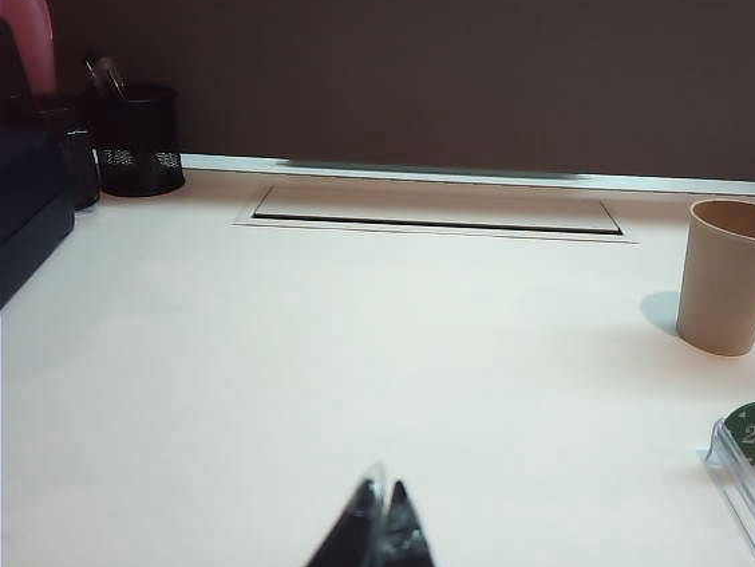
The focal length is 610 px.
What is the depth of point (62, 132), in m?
0.554
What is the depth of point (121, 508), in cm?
28.7
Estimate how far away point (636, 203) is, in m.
0.695
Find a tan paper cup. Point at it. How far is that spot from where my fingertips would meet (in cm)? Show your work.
Where the fingertips would meet: at (380, 505), depth: about 9.5 cm
Tan paper cup: at (744, 245), depth: about 38.4 cm
Ahead = object depth - fingertip depth = 38.4 - 9.5 = 28.9 cm
Right of the fingertips: about 20.1 cm
Down from the fingertips: about -4.8 cm
Total distance = sqrt(ahead^2 + right^2 + down^2) = sqrt(28.9^2 + 20.1^2 + (-4.8)^2) = 35.5 cm
